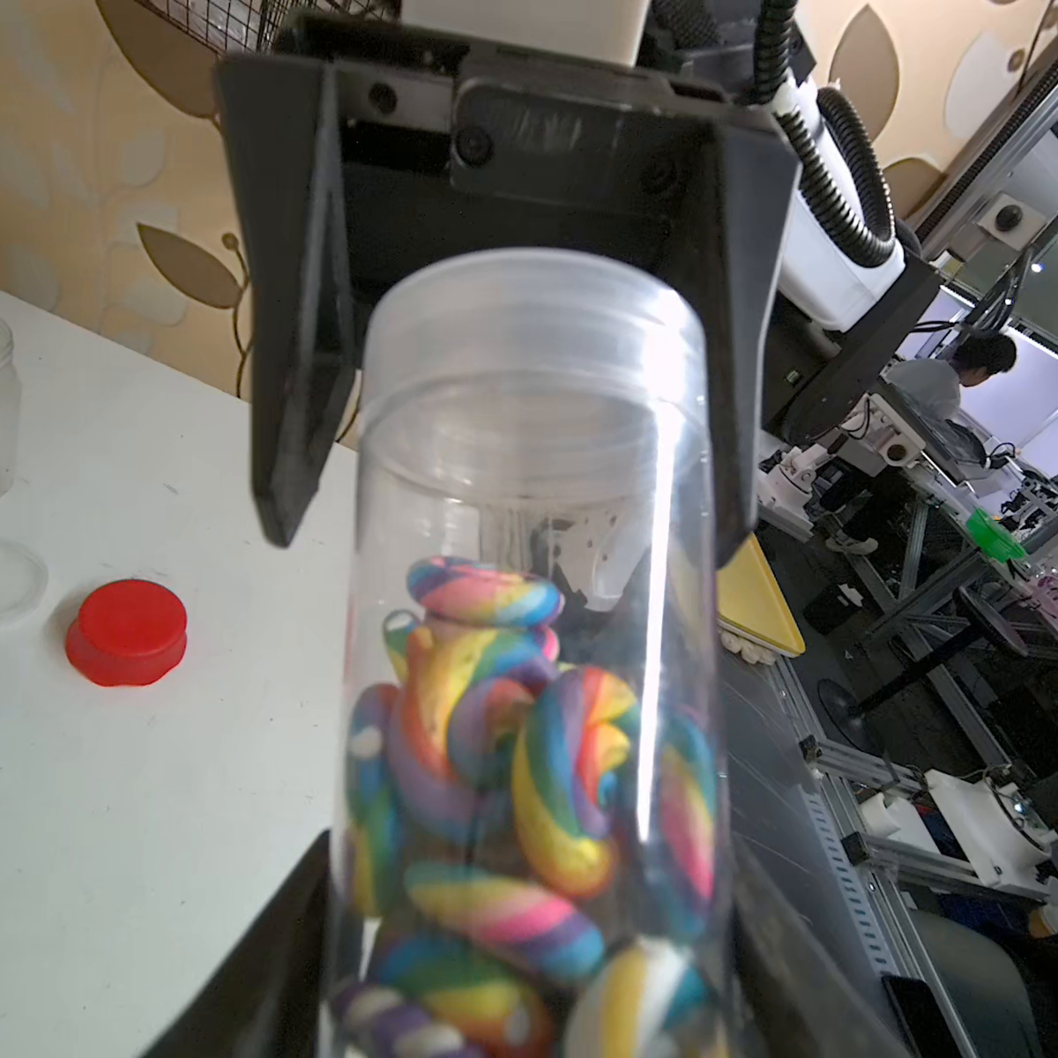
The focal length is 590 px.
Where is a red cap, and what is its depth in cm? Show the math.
Location: (127, 641)
Endpoints: (126, 580), (126, 684)
Apparent size = 684 − 580 = 104 px
True size ≈ 6.9 cm
Distance = focal length × true size / apparent size = 590 × 6.9 / 104 = 39.1 cm
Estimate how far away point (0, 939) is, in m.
0.298
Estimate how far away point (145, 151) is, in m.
0.583
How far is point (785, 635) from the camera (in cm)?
93.6
